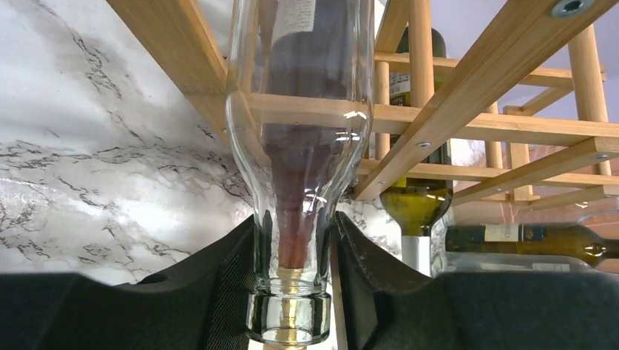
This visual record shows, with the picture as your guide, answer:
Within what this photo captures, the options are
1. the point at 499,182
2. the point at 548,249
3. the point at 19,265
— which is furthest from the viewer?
the point at 548,249

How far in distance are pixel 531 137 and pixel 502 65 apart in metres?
0.106

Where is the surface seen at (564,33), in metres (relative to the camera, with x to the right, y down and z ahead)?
(0.067, -0.037, 0.084)

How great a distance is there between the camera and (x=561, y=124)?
174mm

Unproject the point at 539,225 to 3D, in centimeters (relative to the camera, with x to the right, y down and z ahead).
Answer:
(36.2, 8.0, 49.7)

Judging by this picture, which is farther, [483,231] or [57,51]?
[483,231]

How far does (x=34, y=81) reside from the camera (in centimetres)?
17.8

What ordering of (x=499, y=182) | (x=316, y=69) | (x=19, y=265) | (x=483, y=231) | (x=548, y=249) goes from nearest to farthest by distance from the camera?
(x=316, y=69) < (x=19, y=265) < (x=499, y=182) < (x=548, y=249) < (x=483, y=231)

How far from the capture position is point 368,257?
0.294 feet

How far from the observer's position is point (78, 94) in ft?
0.631

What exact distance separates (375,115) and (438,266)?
18.15 inches

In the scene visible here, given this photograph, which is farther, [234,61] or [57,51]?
[57,51]

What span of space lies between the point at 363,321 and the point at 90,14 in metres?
0.242

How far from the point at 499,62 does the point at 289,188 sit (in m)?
0.077

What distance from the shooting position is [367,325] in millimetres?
63

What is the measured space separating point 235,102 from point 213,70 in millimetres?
16

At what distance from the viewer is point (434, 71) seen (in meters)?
0.270

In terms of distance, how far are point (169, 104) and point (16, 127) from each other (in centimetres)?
8.7

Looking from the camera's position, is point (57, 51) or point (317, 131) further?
point (57, 51)

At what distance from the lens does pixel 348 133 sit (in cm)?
10.8

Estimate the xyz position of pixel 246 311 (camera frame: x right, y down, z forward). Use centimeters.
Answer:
(-2.2, 4.7, 10.9)

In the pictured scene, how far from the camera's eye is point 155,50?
10.2cm

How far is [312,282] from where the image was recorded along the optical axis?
111mm
